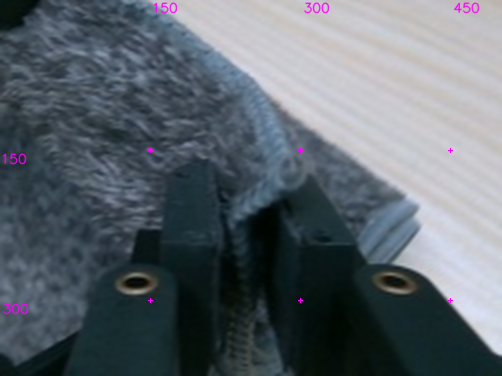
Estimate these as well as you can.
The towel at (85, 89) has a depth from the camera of 114 mm.
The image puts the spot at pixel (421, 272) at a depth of 174 mm.
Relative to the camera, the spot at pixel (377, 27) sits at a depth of 242 mm.
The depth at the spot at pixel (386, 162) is 198 mm.
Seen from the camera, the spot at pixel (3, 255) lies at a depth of 140 mm.
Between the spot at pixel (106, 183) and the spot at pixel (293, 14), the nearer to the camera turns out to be the spot at pixel (106, 183).
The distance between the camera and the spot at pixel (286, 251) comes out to 80 mm.
